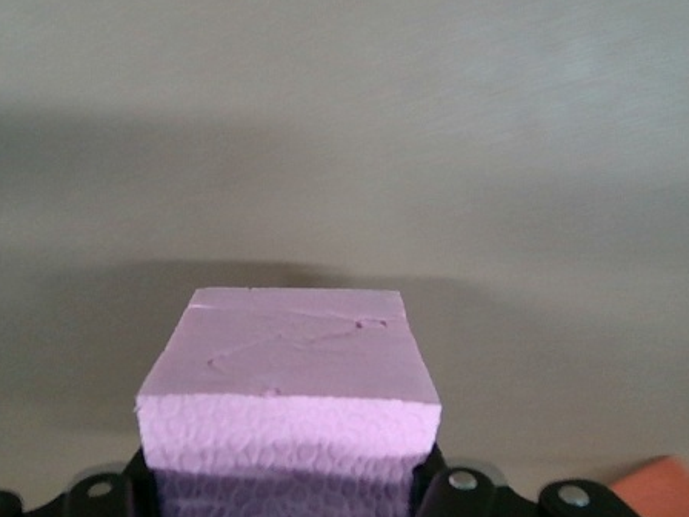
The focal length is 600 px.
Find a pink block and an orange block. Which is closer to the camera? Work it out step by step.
Pink block: pixel (288, 403), depth ≈ 11.4 cm
Orange block: pixel (663, 491), depth ≈ 22.8 cm
Compare the depths: 11.4 < 22.8
Answer: pink block
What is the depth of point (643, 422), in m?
0.241
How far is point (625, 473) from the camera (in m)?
0.244
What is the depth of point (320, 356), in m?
0.133
